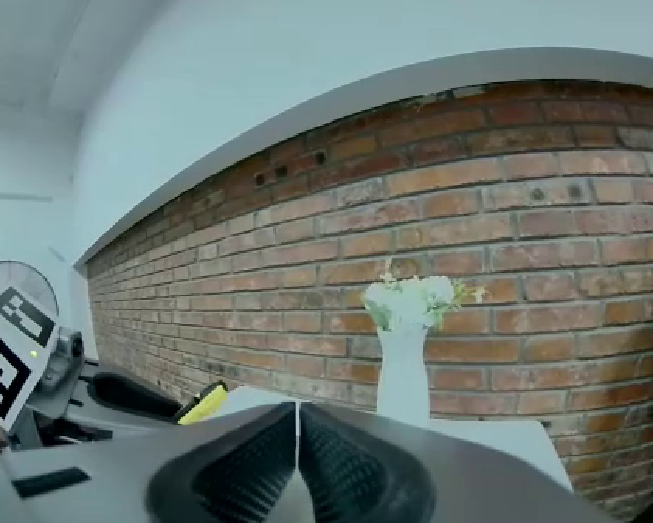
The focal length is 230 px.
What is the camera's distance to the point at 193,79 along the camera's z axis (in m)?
0.574

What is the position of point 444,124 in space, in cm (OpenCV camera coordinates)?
(24.7, -28.3, 43.3)

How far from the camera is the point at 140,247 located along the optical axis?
0.960 m

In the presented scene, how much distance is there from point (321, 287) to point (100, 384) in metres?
0.453

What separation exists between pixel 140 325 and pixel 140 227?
20.05 inches

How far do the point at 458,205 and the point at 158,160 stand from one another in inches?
34.10

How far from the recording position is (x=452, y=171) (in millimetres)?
431

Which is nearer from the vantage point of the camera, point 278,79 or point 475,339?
point 475,339

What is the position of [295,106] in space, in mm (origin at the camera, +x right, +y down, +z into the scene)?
(-56, -310, 422)

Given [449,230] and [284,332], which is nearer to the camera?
[449,230]

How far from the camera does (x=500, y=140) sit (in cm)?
38.8

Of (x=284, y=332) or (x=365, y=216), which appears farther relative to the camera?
(x=284, y=332)

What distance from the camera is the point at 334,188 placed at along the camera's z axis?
0.537m

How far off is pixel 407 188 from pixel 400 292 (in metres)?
0.249

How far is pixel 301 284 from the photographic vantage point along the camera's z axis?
1.862ft

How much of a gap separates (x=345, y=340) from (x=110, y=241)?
1.503 meters

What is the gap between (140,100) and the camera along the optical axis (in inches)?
30.05

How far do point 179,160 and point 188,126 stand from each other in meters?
0.105

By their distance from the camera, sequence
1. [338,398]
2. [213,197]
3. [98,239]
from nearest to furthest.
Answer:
[338,398] < [213,197] < [98,239]

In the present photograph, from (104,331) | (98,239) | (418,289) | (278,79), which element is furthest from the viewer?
(104,331)

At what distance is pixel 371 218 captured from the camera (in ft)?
1.640

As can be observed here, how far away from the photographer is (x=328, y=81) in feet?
1.278

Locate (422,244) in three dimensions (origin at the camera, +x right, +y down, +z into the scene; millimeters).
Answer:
(192, -35, 455)
